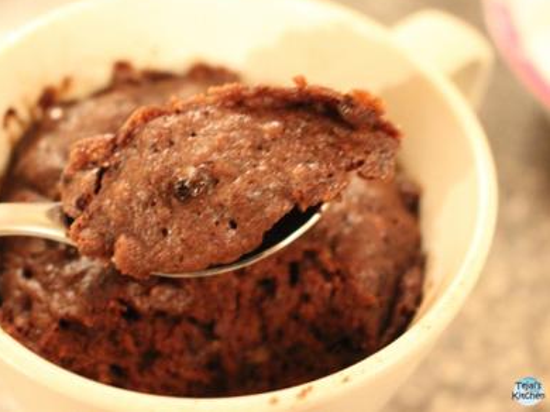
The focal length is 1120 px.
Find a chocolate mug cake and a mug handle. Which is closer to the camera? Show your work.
Chocolate mug cake: pixel (233, 308), depth ≈ 17.8 cm
Mug handle: pixel (449, 50), depth ≈ 20.9 cm
Comparison: 17.8 < 20.9
Answer: chocolate mug cake
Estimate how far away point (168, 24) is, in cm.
21.2
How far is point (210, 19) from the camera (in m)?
0.213
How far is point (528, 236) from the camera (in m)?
0.236
